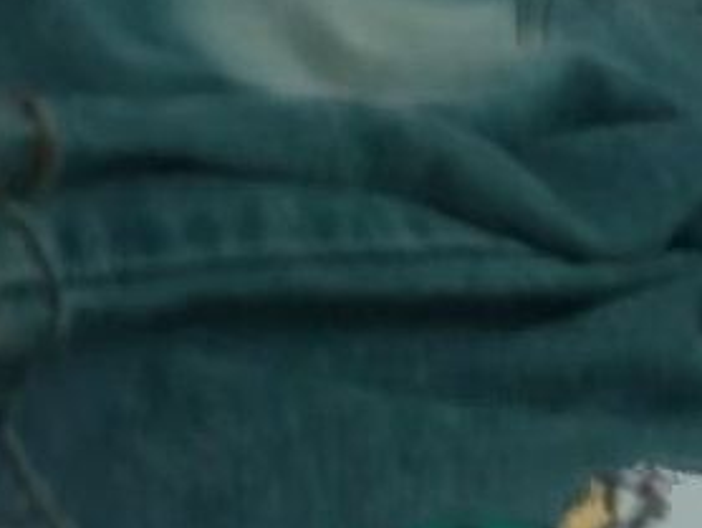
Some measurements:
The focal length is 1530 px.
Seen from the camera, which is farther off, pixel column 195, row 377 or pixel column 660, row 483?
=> pixel column 660, row 483
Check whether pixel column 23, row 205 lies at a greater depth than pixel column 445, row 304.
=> no
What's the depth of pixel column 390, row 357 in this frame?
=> about 12.3 in
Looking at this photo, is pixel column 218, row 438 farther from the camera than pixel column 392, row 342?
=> no
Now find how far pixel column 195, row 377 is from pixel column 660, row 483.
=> about 4.2 in
